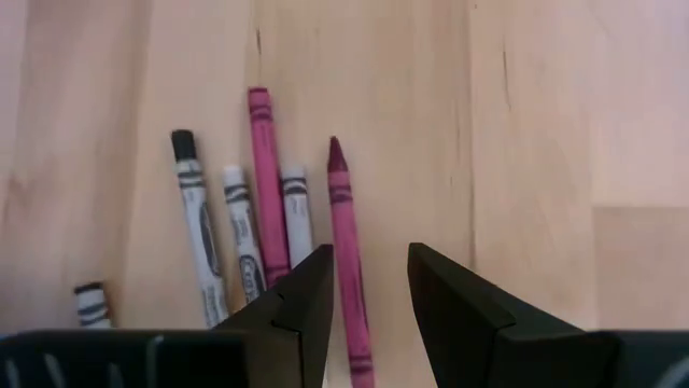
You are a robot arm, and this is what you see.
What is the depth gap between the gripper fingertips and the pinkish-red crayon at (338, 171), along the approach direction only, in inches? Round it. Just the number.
1
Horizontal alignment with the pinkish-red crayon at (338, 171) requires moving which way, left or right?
left
